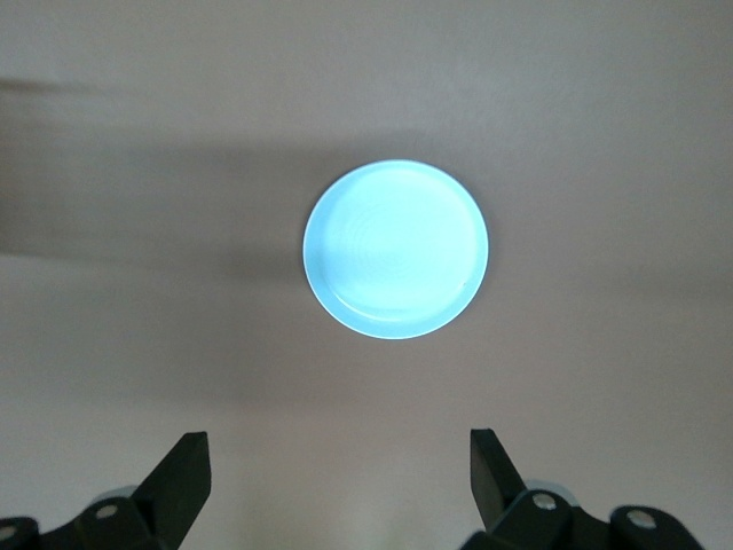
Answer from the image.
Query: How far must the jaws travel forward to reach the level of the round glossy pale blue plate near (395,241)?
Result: 0.304 meters.
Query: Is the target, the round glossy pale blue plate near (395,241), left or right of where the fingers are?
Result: Right.
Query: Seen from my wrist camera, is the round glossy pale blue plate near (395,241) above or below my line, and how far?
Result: Up by 0.062 meters.
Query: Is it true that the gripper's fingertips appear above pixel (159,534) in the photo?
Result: Yes.
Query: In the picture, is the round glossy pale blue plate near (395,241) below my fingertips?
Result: No.
